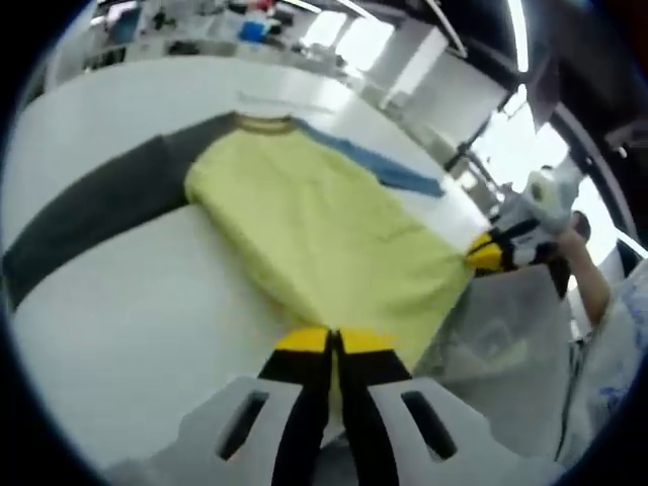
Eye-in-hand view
Question: How much further from the camera does the blue sleeve at pixel column 380, row 164 appear to be than the yellow sweater at pixel column 314, row 233 in centimeters?
Answer: 21.7

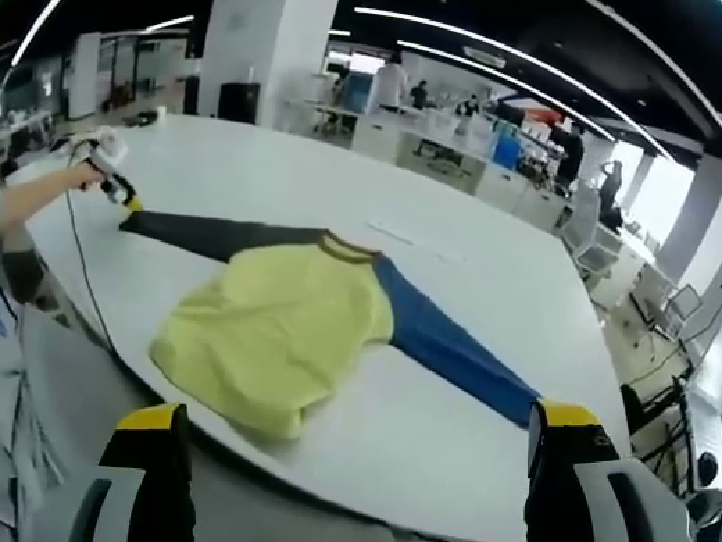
Question: How much further from the camera does pixel column 357, row 160 appear to be than the white table at pixel column 475, row 292 in centimeters?
Answer: 52.3

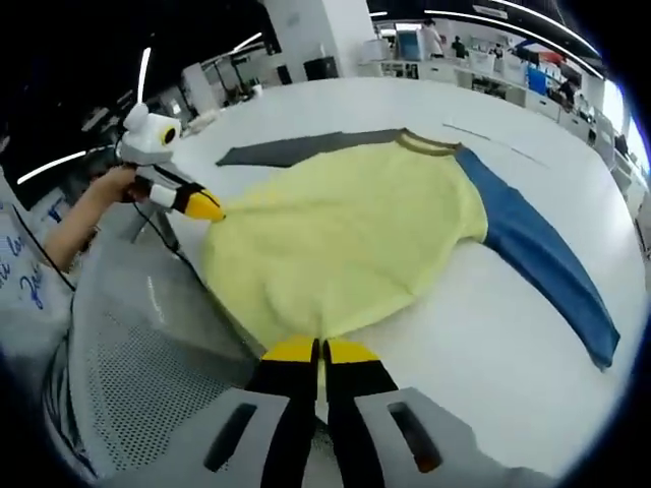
Question: How much further from the camera does pixel column 444, row 217 appear to be than the table at pixel column 488, row 346 in centimeters?
Answer: 8.6

